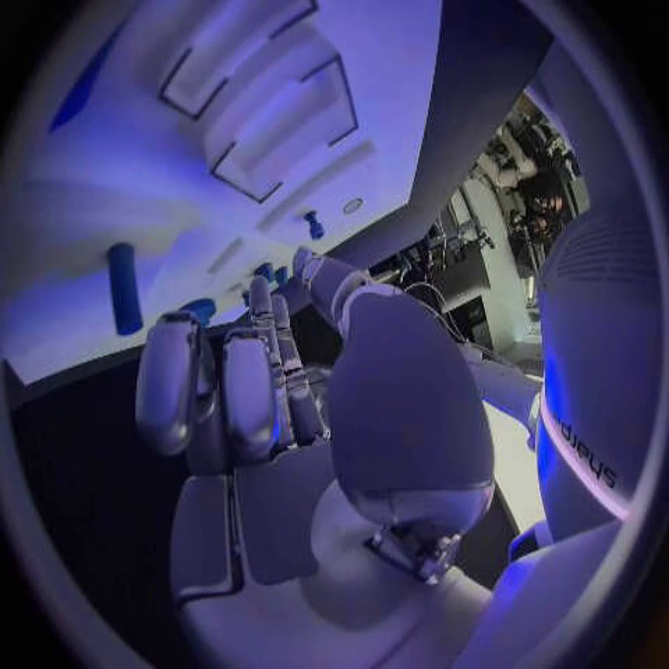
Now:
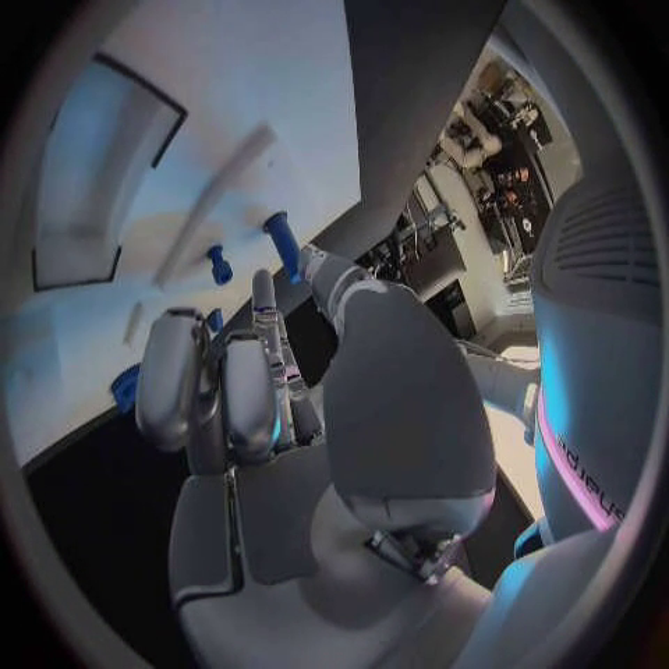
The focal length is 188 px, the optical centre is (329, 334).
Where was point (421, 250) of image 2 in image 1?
[448, 260]
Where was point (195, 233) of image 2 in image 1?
[305, 197]
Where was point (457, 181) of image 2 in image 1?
[490, 199]
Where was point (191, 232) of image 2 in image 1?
[303, 195]
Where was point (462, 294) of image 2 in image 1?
[484, 313]
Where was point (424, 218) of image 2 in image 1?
[454, 230]
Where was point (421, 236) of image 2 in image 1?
[450, 247]
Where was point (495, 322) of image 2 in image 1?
[514, 348]
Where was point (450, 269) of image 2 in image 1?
[475, 285]
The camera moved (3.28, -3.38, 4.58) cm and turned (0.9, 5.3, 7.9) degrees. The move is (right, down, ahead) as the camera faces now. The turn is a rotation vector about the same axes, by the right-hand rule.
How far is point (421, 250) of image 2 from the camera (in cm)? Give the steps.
Same point in image 1: (448, 260)
Lens distortion: too large to triangulate
Depth by eye ≈ 138.8 cm
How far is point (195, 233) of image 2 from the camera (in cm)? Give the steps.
Same point in image 1: (305, 197)
Lens distortion: too large to triangulate
Depth by eye ≈ 8.5 cm
